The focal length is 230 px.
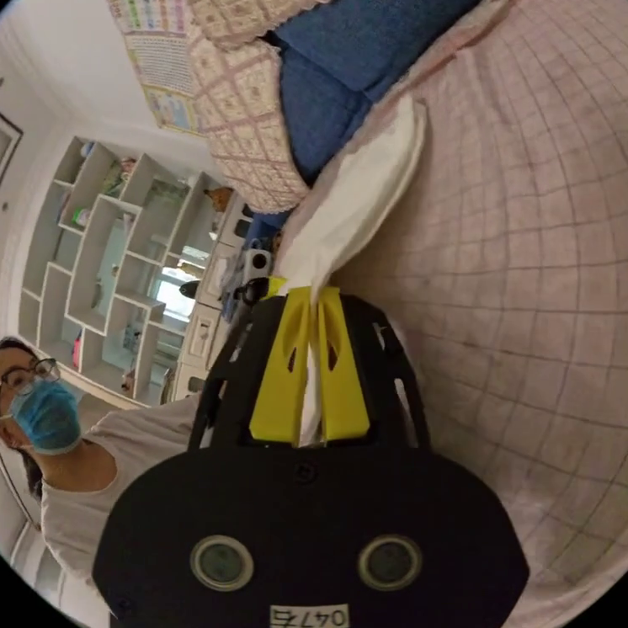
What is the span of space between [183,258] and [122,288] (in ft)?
2.151

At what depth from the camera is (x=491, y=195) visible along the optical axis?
0.358 ft

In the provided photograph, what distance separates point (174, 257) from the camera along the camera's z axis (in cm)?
186.2

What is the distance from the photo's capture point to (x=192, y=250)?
2.106 m

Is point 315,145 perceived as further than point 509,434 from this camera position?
Yes

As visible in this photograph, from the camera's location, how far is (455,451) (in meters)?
0.100

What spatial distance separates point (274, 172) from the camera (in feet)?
2.492

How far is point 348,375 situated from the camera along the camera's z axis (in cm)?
7.6

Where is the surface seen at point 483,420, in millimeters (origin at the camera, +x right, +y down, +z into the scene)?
(83, 55, 93)

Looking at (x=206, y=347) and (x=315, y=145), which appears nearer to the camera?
(x=315, y=145)

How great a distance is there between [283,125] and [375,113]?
0.296 metres

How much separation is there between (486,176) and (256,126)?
0.751 m

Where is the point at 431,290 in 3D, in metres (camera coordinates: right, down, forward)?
(0.081, -0.015, 0.150)

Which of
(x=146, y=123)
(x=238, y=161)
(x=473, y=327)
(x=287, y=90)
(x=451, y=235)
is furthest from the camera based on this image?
(x=146, y=123)

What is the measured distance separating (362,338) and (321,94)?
62.4 centimetres

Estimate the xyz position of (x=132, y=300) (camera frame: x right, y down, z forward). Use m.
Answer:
(-1.545, -0.073, 1.663)

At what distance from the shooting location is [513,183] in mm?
93

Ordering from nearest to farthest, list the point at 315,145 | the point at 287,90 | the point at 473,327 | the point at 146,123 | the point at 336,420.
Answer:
the point at 336,420
the point at 473,327
the point at 287,90
the point at 315,145
the point at 146,123

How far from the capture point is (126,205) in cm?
155.8

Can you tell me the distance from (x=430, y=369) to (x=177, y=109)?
206.4 cm

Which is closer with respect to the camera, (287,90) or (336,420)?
(336,420)

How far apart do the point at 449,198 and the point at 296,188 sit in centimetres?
77.2

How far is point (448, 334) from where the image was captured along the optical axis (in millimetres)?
129
